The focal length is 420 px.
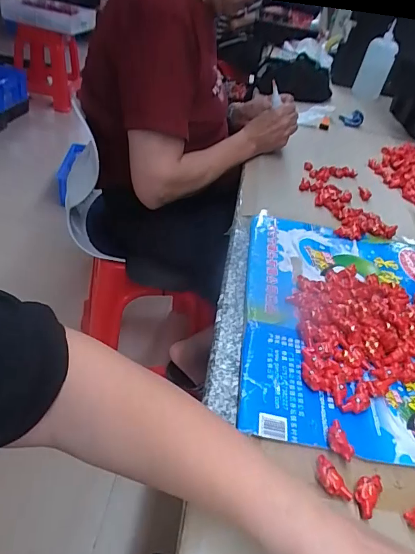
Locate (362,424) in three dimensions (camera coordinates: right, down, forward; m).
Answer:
(0.147, 0.141, 0.397)

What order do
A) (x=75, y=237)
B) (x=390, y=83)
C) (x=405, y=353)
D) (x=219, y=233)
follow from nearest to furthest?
(x=405, y=353) → (x=219, y=233) → (x=75, y=237) → (x=390, y=83)

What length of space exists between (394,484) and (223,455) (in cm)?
18.1

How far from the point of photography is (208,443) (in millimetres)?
281

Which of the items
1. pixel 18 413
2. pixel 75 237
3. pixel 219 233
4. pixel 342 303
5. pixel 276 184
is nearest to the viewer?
pixel 18 413

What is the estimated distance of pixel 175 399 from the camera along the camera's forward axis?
0.296 metres

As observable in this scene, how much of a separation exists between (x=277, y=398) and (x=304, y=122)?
2.742ft

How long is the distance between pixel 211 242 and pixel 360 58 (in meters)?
0.962

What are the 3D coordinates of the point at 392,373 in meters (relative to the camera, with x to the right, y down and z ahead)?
(0.196, 0.102, 0.442)

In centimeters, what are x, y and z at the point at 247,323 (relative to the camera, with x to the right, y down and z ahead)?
(4.7, 5.4, 48.7)

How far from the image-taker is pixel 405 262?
647mm

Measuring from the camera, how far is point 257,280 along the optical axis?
0.558 m

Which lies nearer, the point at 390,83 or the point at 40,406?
the point at 40,406

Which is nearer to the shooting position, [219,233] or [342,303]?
[342,303]

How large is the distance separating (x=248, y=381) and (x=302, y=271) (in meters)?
0.219

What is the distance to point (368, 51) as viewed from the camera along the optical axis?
139.9cm

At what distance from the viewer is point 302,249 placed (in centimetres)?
63.0

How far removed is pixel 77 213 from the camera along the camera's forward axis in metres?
1.095

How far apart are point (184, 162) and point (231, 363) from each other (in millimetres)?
443

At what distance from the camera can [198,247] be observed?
3.036 ft

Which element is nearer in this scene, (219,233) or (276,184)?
(276,184)

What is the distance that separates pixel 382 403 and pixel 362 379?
0.029 metres

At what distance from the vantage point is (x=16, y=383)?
0.272 metres
